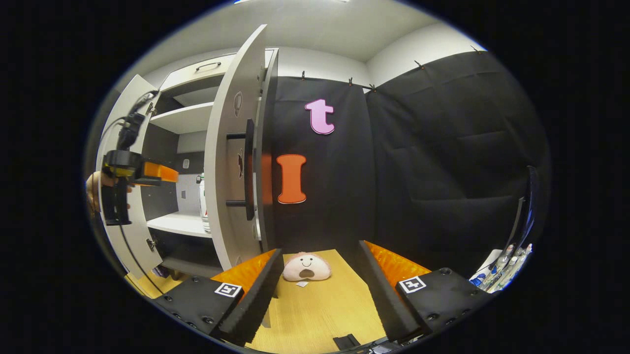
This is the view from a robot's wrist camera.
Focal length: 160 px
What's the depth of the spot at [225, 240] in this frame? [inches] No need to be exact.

Approximately 7 inches.

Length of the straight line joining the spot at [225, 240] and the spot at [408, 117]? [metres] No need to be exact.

Approximately 1.13 metres.

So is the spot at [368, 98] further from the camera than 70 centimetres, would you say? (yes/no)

Yes.

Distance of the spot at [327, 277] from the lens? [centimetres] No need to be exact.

Approximately 62 centimetres.

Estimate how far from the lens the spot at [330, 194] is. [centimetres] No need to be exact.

Approximately 100 centimetres.

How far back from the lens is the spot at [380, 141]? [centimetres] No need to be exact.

Approximately 105 centimetres.

